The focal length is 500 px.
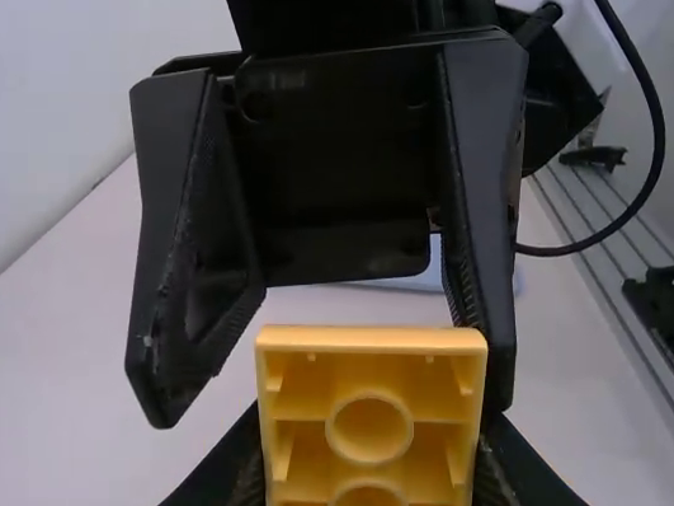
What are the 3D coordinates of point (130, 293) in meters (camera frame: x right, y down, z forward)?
(-0.220, 0.042, 0.541)

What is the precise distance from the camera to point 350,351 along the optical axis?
68 millimetres

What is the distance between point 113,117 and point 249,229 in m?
0.76

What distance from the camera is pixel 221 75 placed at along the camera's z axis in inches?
5.40

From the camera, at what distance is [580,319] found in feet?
1.76

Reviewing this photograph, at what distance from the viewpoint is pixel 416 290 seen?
1.858 feet

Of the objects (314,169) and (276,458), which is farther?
(314,169)

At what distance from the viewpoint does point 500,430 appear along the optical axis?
0.07 metres

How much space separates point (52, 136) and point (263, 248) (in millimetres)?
627

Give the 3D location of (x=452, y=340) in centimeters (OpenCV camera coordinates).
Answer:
(1.6, 1.2, 6.9)

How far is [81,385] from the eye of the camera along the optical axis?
1.431ft

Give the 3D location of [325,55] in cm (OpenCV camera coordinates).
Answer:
(-0.3, -4.9, 12.3)

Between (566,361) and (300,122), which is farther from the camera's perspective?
(566,361)

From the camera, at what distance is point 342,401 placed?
0.07 metres

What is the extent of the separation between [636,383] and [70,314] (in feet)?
1.84

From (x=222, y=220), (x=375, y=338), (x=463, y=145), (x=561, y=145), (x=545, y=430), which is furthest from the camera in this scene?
(x=545, y=430)

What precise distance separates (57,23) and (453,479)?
29.45 inches

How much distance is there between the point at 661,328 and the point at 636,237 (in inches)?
9.13

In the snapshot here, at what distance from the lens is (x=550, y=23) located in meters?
0.21

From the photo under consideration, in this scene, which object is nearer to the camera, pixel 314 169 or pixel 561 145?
pixel 314 169

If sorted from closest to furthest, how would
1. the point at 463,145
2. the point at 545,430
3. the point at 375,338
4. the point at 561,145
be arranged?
the point at 375,338
the point at 463,145
the point at 561,145
the point at 545,430

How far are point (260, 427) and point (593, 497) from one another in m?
0.39

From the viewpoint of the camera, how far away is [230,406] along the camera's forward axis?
425 millimetres
